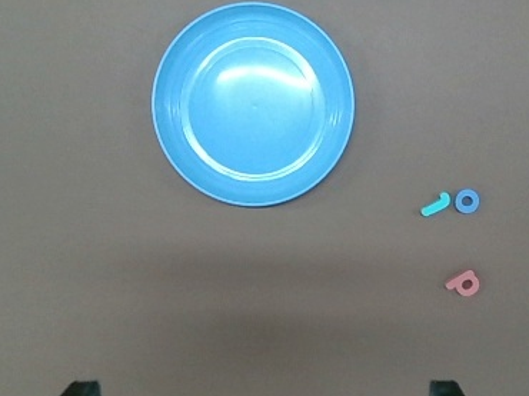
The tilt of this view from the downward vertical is 8 degrees.
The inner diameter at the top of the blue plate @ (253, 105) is 19 cm.
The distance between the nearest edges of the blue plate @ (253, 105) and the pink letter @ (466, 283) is 17 cm.
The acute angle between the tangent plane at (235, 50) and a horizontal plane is 5 degrees.
